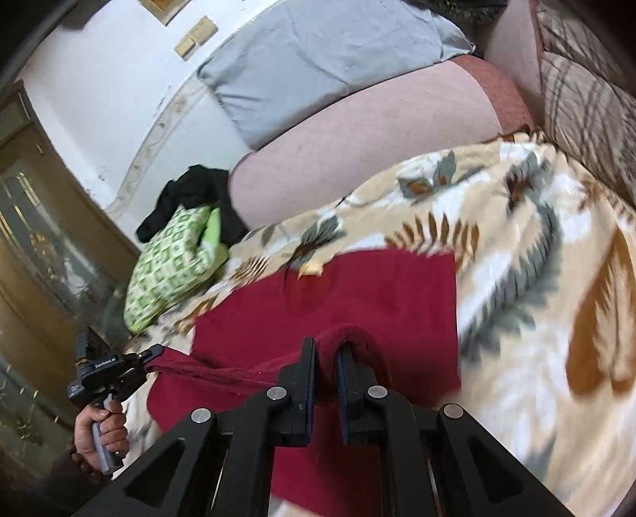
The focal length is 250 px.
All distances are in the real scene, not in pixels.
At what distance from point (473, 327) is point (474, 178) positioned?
0.769ft

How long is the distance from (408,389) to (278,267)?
1.148 feet

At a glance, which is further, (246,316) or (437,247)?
(246,316)

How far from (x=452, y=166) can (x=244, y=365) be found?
453 mm

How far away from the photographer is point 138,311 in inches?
24.58

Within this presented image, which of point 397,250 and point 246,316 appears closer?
point 397,250

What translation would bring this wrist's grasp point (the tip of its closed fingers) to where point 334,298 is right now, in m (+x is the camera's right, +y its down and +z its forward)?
(0.018, -0.016, 0.175)

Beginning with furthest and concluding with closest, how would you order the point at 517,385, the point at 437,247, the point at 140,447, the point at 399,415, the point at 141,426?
the point at 141,426
the point at 140,447
the point at 437,247
the point at 517,385
the point at 399,415

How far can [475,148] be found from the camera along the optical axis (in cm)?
31.3

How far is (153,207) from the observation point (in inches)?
38.09

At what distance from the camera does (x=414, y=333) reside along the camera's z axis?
20.6cm

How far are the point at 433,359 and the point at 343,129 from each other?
1.420 feet

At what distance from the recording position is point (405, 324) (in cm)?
21.8

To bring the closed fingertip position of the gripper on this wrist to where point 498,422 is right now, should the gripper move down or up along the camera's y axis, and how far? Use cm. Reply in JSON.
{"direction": "down", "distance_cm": 6.9}

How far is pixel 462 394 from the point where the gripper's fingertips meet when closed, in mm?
130

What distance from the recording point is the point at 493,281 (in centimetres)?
19.1

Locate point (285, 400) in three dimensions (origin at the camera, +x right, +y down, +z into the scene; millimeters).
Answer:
(-11, 38, 73)

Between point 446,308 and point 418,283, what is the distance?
1.86 inches

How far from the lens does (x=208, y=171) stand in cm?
58.9

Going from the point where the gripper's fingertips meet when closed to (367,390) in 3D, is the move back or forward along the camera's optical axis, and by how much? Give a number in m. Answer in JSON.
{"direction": "back", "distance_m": 0.053}

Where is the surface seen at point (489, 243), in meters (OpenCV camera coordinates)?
(0.182, -0.041, 0.214)

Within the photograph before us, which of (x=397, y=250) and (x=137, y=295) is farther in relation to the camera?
(x=137, y=295)

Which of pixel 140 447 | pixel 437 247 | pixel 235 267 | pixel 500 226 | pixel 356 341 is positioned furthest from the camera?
pixel 235 267

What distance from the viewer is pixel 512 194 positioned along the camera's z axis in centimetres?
23.2

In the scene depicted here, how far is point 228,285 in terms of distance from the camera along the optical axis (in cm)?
53.8

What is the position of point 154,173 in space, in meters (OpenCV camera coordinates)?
(-0.735, -0.479, 0.828)

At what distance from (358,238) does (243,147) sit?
0.600 meters
